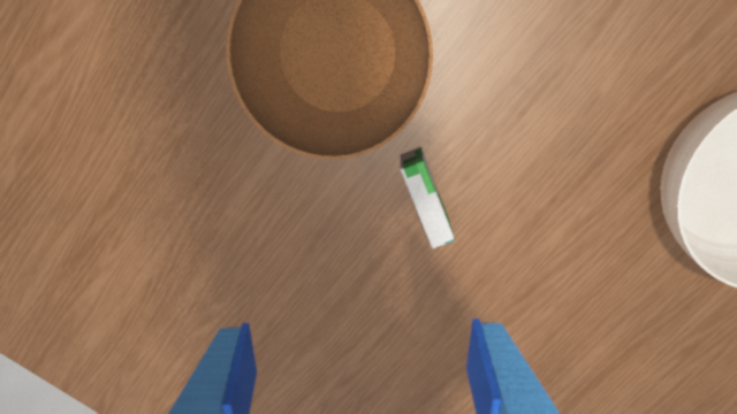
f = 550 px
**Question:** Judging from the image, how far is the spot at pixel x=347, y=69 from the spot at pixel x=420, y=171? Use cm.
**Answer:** 7.9 centimetres.

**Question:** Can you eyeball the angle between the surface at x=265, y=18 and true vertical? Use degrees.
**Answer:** 31 deg.

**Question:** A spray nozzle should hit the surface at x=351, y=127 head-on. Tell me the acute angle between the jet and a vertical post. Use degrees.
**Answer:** 58 deg.

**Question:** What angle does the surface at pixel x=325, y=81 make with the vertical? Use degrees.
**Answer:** 90 deg.

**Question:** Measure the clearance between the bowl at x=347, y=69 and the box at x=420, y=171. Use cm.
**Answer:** 2.0 centimetres.

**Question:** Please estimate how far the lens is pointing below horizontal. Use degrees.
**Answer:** 71 deg.

